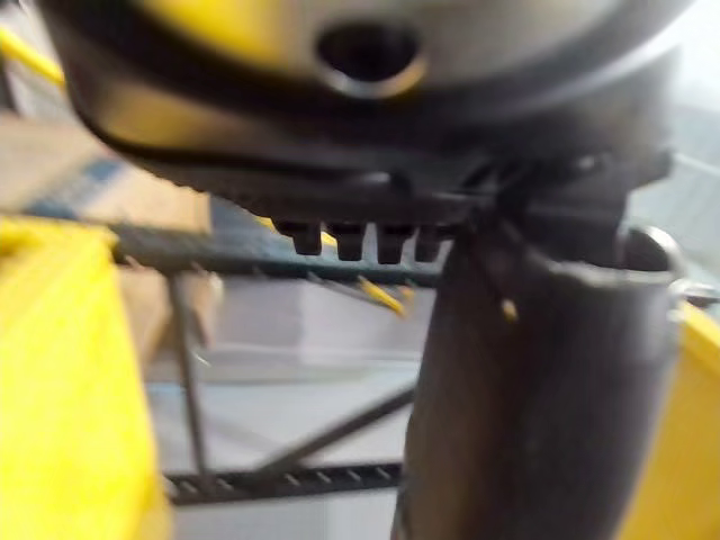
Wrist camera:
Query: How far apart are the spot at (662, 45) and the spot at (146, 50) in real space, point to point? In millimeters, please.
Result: 61 millimeters
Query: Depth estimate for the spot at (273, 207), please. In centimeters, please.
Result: 6.2 centimeters
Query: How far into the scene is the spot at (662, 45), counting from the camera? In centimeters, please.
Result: 3.8 centimeters
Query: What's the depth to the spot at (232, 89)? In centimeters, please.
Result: 4.2 centimeters
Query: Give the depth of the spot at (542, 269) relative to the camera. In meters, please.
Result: 0.050 meters
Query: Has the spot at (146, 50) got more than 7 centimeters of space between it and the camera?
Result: no
